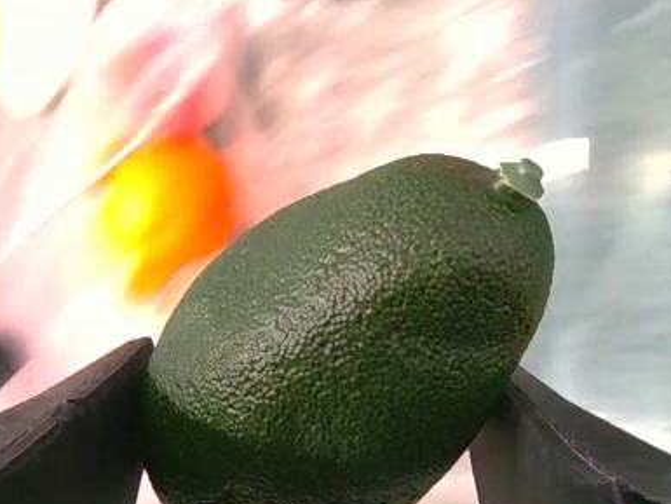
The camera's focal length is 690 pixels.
(1) Tell me the distance from the viewpoint to the point at [312, 70].
a: 0.39 meters
b: 0.18 meters
Solution: a: 0.39 meters
(2) Please tell me the depth of the point at [377, 323] as seen from the camera.
a: 0.10 meters
b: 0.15 meters
Solution: a: 0.10 meters
(3) Can you tell how far the point at [358, 459] is from the camera?
a: 0.16 meters
b: 0.10 meters
Solution: b: 0.10 meters
(4) What distance is the point at [53, 379] from the camera at?
a: 4.98 meters
b: 0.62 meters
c: 1.25 meters
d: 2.49 meters
Solution: b: 0.62 meters
(5) Taking depth into account, what's the distance between the point at [358, 459] and the point at [53, 379]?
a: 0.59 meters
b: 0.94 meters
c: 1.49 meters
d: 2.36 meters
Solution: a: 0.59 meters
(6) How far apart are the point at [126, 227] and the point at [210, 466] in real space, point to point?
a: 0.09 meters
b: 0.55 meters
c: 0.30 meters
d: 0.17 meters
Solution: c: 0.30 meters
(7) Going by depth from the camera, is the point at [126, 227] the nearer one relative to the point at [210, 466]?
a: Yes
b: No
Solution: b: No
(8) What's the spatial distance between the point at [377, 323] and the point at [281, 119]?
a: 0.58 meters
b: 0.32 meters
Solution: b: 0.32 meters
